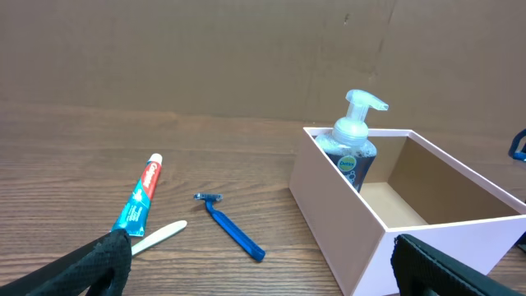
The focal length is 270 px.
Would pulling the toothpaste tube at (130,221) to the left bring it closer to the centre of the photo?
no
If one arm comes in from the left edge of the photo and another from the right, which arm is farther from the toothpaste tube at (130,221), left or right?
right
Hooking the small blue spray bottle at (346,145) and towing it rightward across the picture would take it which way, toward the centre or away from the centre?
away from the centre
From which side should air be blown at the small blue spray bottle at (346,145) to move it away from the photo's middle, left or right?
left
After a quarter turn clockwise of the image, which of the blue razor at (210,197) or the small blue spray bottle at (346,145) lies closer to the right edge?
the small blue spray bottle
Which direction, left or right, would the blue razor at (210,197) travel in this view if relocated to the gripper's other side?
right
